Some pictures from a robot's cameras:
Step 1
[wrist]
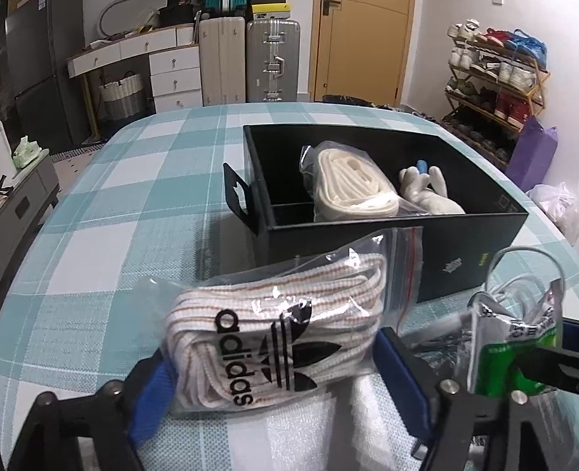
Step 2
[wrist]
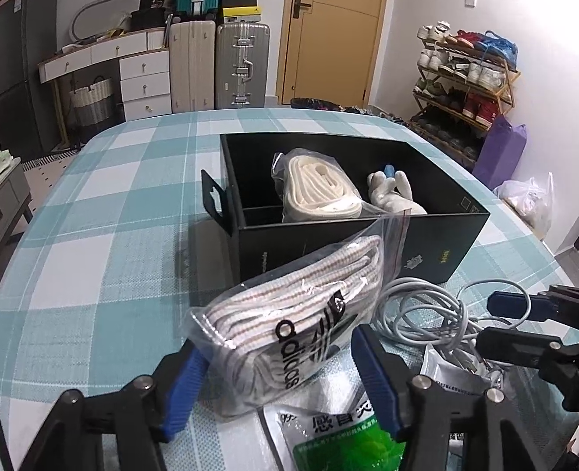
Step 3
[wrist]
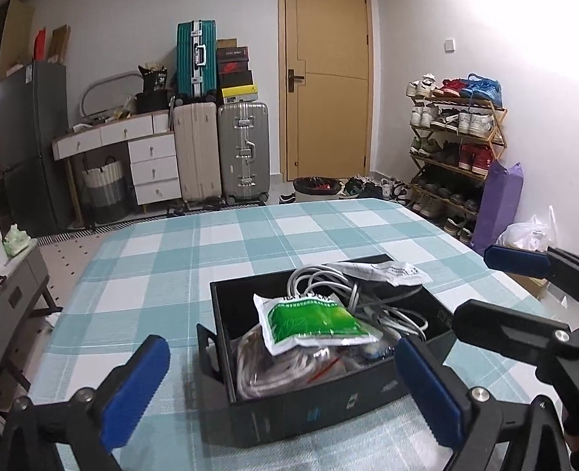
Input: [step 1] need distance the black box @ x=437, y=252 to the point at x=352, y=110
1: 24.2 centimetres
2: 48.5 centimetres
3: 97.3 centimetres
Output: 2
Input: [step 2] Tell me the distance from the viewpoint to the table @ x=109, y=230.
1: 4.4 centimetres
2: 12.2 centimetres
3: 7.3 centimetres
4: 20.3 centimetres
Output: 4
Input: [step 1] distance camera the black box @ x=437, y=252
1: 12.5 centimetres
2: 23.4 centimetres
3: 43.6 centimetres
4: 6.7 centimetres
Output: 1
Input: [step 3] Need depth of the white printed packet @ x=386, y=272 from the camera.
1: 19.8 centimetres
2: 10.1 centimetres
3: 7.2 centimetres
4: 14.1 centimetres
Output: 1
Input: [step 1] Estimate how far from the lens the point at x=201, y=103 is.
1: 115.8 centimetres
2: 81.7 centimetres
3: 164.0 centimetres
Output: 3
